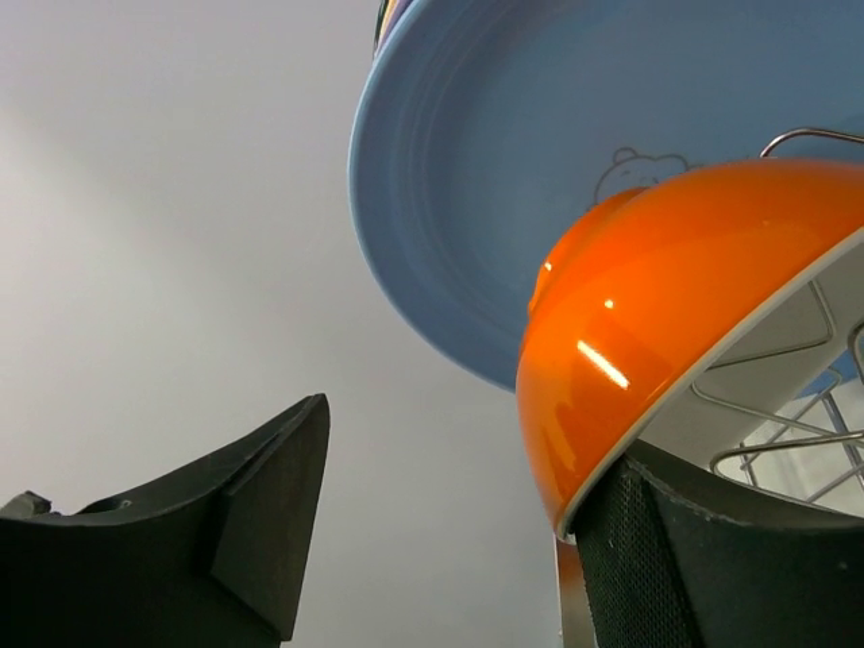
Which horizontal side of the blue plate at pixel <540, 162> does the robot's hand occupy in the photo?
Answer:
left
The blue plate at pixel <540, 162> is where the bowl at pixel <648, 324> needs to go. Does it have to move closer to the camera or farther from the camera?
Answer:
farther
left or right: which way must the bowl at pixel <648, 324> shift to be centred horizontally in the frame?
Answer:
left
Picture-wise, is the bowl at pixel <648, 324> up or down from the blue plate at pixel <540, 162>?
Answer:
down
